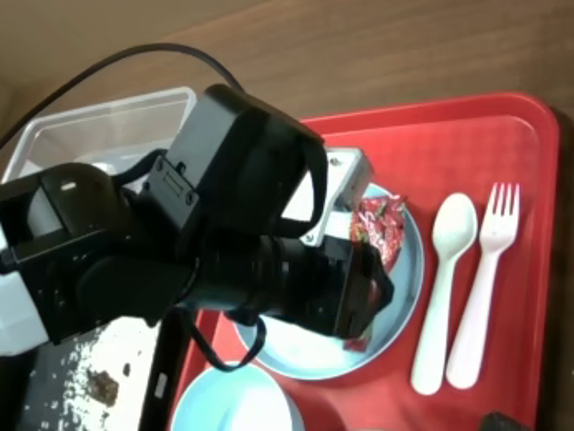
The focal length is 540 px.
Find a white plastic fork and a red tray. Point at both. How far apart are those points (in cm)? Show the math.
White plastic fork: pixel (503, 208), depth ≈ 40.8 cm
Red tray: pixel (443, 148), depth ≈ 46.6 cm
Offset across the image ≈ 6.0 cm
Depth offset = 46.6 - 40.8 = 5.8 cm
Total distance = √(offset across the image² + depth offset²) = √(6.0² + 5.8²) = 8.3 cm
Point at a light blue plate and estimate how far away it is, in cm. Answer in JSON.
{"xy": [304, 355], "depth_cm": 46.3}
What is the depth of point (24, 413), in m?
0.65
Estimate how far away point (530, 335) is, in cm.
36.5
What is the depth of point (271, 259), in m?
0.33
